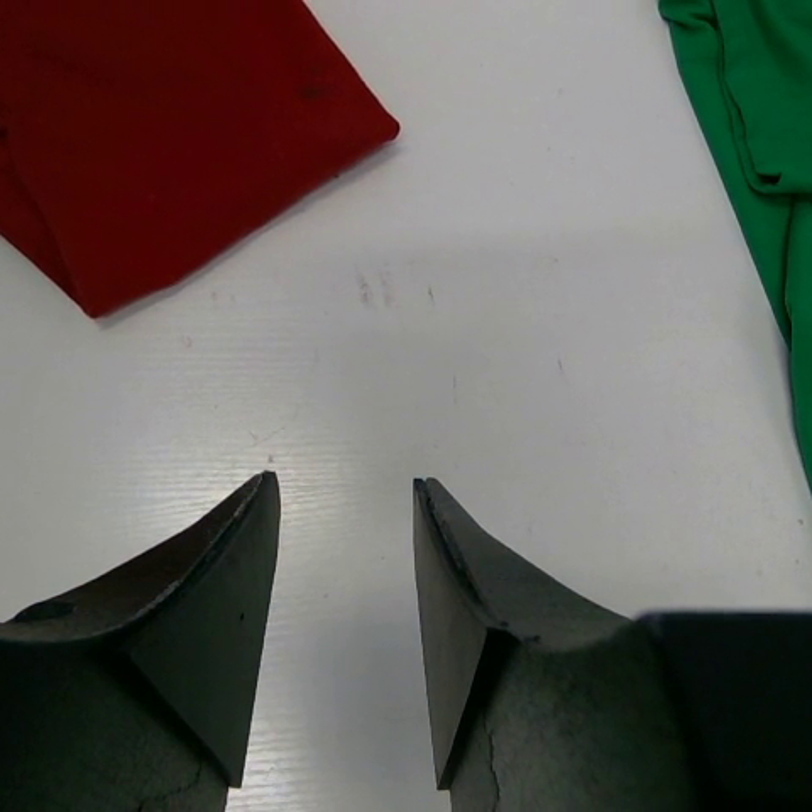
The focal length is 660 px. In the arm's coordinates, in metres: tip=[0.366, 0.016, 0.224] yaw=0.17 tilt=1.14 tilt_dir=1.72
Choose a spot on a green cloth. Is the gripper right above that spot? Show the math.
Green cloth: at (799, 85)
Spot straight below the gripper: (336, 544)
Gap right in the picture ≈ 0.285 m
Gap up in the picture ≈ 0.291 m
Picture right, in the arm's axes = (cos(yaw), sin(yaw)) = (cos(0.17), sin(0.17)) = (0.986, 0.169)
Picture up, in the arm's axes = (-sin(yaw), cos(yaw)) = (-0.169, 0.986)
Move = gap right × picture right + gap up × picture up = 0.285 × (0.986, 0.169) + 0.291 × (-0.169, 0.986) = (0.232, 0.335) m
Target = tip + move = (0.366, 0.016) + (0.232, 0.335) = (0.598, 0.351) m
Length of the move = √(0.232² + 0.335²) = 0.407 m
Lined up (within 0.02 m)? 0.407 ≥ 0.02, so no
